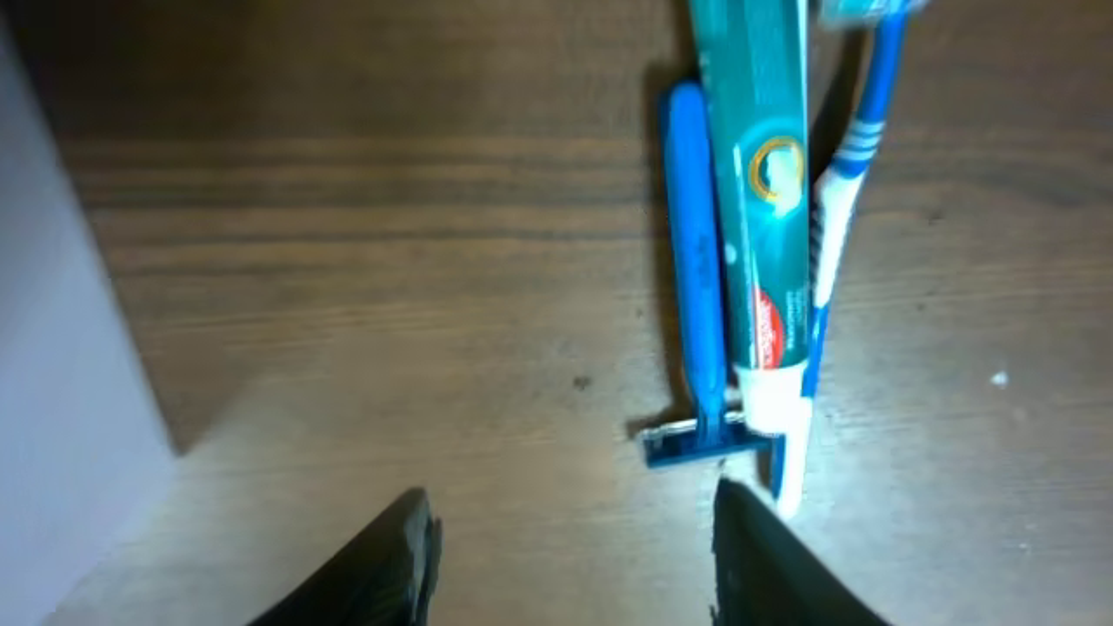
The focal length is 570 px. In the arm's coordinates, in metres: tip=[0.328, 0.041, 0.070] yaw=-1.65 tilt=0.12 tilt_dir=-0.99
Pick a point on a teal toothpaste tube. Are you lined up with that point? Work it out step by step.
Teal toothpaste tube: pixel (764, 174)
Going straight down, the gripper lands at: (527, 333)
Offset right in the picture: about 0.058 m
Offset up in the picture: about 0.049 m
Picture right, in the arm's axes = (cos(yaw), sin(yaw)) = (cos(-1.65), sin(-1.65)) = (-0.079, -0.997)
Picture up, in the arm's axes = (-sin(yaw), cos(yaw)) = (0.997, -0.079)
Move = offset right * picture right + offset up * picture up = 0.058 * (-0.079, -0.997) + 0.049 * (0.997, -0.079) = (0.044, -0.062) m
New position = tip + move = (0.328, 0.041) + (0.044, -0.062) = (0.372, -0.021) m
Length of the move = sqrt(0.044^2 + (-0.062)^2) = 0.076 m
Lined up (within 0.02 m)? 0.076 >= 0.02, so no
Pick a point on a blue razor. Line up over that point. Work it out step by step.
Blue razor: pixel (689, 298)
Going straight down, the gripper lands at: (527, 333)
Offset right in the picture: about 0.045 m
Offset up in the picture: about 0.015 m
Picture right, in the arm's axes = (cos(yaw), sin(yaw)) = (cos(-1.65), sin(-1.65)) = (-0.079, -0.997)
Picture up, in the arm's axes = (-sin(yaw), cos(yaw)) = (0.997, -0.079)
Move = offset right * picture right + offset up * picture up = 0.045 * (-0.079, -0.997) + 0.015 * (0.997, -0.079) = (0.011, -0.046) m
New position = tip + move = (0.328, 0.041) + (0.011, -0.046) = (0.339, -0.005) m
Length of the move = sqrt(0.011^2 + (-0.046)^2) = 0.047 m
Lined up already (within 0.02 m)? 0.047 >= 0.02, so no
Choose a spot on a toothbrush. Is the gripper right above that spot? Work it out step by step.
Toothbrush: pixel (837, 207)
Going straight down, the gripper lands at: (527, 333)
Offset right in the picture: about 0.083 m
Offset up in the picture: about 0.040 m
Picture right, in the arm's axes = (cos(yaw), sin(yaw)) = (cos(-1.65), sin(-1.65)) = (-0.079, -0.997)
Picture up, in the arm's axes = (-sin(yaw), cos(yaw)) = (0.997, -0.079)
Move = offset right * picture right + offset up * picture up = 0.083 * (-0.079, -0.997) + 0.040 * (0.997, -0.079) = (0.033, -0.086) m
New position = tip + move = (0.328, 0.041) + (0.033, -0.086) = (0.361, -0.045) m
Length of the move = sqrt(0.033^2 + (-0.086)^2) = 0.092 m
Lined up (within 0.02 m)? 0.092 >= 0.02, so no
